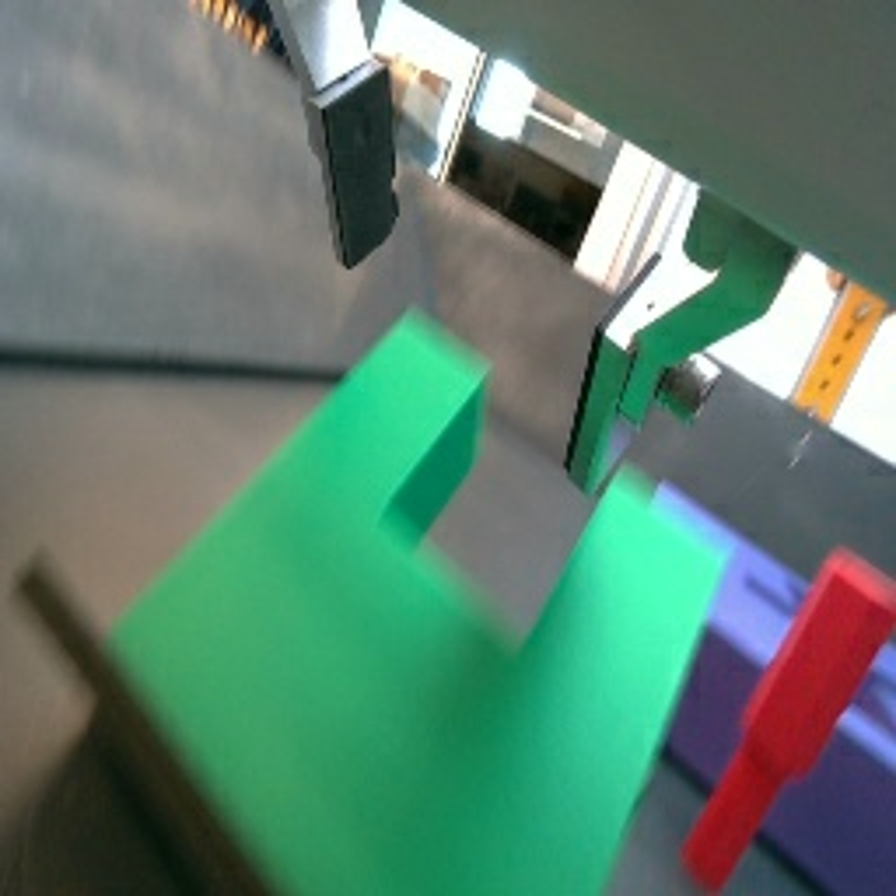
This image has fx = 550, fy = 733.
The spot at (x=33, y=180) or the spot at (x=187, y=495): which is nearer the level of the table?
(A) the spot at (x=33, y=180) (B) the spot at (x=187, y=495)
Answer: B
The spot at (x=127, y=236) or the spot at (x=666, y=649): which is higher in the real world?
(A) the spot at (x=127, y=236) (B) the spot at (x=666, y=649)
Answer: B
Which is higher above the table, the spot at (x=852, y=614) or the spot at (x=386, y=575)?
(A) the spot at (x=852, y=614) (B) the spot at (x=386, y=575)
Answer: A
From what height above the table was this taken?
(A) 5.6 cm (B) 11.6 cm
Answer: B
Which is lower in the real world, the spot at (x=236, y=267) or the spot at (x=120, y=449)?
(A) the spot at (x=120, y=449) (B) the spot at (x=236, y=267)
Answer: A
